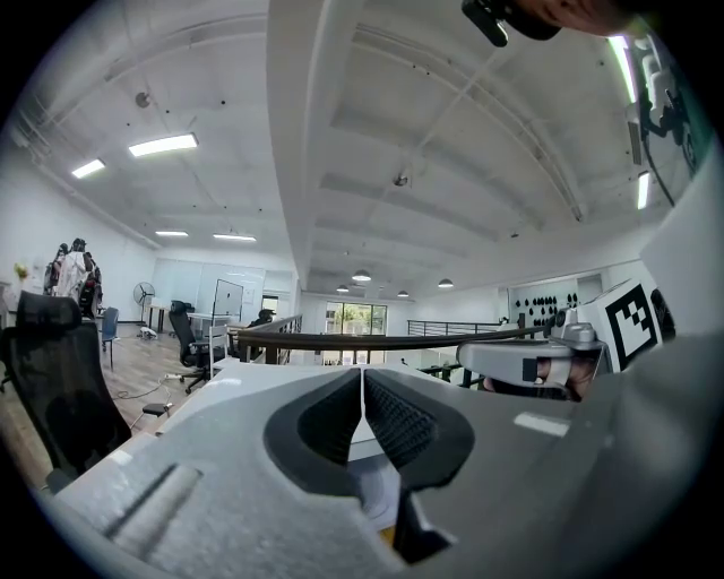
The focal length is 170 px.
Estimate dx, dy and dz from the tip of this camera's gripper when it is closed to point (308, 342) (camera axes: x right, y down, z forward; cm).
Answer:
(-29.1, 24.4, 74.0)

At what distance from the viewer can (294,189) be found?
1353 millimetres

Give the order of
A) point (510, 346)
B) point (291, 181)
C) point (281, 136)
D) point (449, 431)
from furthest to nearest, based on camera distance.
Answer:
point (291, 181), point (281, 136), point (510, 346), point (449, 431)

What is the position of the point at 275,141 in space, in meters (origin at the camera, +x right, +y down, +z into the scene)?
(-0.553, -0.919, 0.826)

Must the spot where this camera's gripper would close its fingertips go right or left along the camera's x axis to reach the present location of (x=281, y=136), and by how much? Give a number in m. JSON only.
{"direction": "left", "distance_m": 0.510}

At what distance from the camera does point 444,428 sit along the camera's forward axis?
47 mm

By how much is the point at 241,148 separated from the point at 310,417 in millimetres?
3354

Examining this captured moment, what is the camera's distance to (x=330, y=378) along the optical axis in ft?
0.298

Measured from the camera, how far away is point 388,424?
0.256ft

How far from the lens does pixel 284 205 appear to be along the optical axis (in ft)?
5.139

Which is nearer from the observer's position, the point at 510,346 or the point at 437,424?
the point at 437,424

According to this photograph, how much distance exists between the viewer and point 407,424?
65 millimetres

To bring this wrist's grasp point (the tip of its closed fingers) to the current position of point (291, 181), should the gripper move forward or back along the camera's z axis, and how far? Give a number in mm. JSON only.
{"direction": "forward", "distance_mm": 1135}

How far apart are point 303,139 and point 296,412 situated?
1321mm

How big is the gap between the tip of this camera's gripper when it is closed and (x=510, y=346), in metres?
0.131

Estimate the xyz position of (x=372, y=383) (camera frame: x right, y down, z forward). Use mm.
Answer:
(6, 60, 95)

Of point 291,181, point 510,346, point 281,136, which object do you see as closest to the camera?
point 510,346

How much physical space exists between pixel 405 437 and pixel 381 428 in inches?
0.94

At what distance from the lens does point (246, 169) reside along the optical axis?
2234 millimetres

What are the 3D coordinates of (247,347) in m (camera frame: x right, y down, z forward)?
(-0.633, 0.343, 0.805)

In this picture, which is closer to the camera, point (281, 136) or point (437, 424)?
point (437, 424)

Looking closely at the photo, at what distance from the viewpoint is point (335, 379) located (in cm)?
9.1

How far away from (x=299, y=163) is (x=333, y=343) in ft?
4.163

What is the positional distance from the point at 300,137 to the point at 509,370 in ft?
4.431

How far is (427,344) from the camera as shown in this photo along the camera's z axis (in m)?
0.961

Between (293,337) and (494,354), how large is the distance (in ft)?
2.960

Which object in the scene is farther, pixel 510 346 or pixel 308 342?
pixel 308 342
